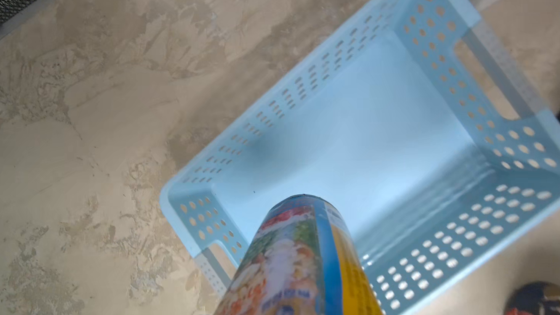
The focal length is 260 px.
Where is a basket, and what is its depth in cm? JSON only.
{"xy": [378, 130], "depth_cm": 28.6}
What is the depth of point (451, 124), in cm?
28.0
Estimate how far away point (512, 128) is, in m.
0.224
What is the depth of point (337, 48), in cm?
22.5
